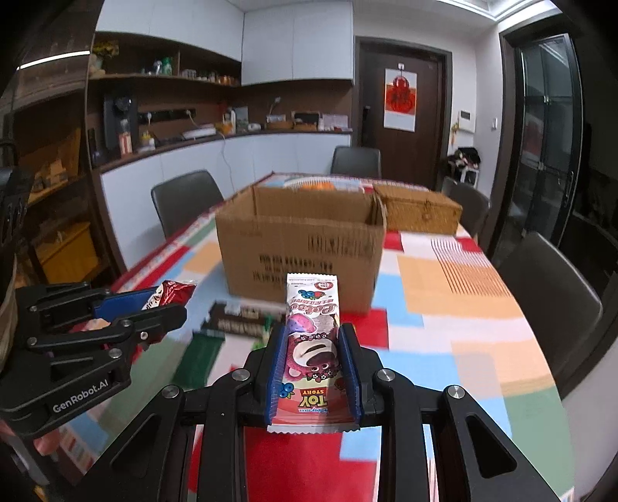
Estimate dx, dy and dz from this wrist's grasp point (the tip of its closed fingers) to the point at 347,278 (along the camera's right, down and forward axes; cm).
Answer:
(4.5, -2.0, 18.8)

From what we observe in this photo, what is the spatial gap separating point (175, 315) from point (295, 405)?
9.5 cm

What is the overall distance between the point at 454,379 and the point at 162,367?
39.0 cm

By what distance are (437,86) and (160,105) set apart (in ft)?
8.21

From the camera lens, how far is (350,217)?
1.358ft

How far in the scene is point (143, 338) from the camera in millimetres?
95

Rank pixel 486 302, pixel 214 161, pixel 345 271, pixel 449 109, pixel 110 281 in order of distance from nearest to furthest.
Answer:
pixel 345 271 < pixel 486 302 < pixel 110 281 < pixel 214 161 < pixel 449 109

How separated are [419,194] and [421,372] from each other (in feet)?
1.76

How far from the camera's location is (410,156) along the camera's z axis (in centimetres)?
214.9

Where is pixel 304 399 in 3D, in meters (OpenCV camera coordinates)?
(-0.004, 0.057, 0.091)

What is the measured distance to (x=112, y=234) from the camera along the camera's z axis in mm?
780

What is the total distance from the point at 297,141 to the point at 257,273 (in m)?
1.89

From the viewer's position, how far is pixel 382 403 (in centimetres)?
6.7

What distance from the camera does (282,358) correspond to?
0.10 metres

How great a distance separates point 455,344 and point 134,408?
1.478ft

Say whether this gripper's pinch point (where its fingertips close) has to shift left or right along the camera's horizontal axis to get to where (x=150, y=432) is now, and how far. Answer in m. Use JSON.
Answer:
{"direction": "left", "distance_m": 0.051}

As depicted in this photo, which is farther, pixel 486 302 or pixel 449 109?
pixel 449 109

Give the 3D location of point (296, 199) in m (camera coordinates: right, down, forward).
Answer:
(-0.028, -0.119, 0.413)

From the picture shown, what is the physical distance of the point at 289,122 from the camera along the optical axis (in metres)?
1.89

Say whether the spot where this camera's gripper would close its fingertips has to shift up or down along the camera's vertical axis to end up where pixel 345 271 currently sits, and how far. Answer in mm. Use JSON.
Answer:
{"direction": "up", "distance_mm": 29}

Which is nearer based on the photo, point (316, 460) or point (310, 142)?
point (316, 460)

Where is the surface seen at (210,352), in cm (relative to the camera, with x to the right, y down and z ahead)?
(-13.2, 11.3, 27.6)

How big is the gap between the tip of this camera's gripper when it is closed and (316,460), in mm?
161

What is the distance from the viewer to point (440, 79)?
158.1 cm

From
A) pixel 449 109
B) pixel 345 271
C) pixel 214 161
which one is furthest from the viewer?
pixel 449 109

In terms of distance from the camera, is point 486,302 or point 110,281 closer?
point 486,302

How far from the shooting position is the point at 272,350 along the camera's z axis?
3.59 inches
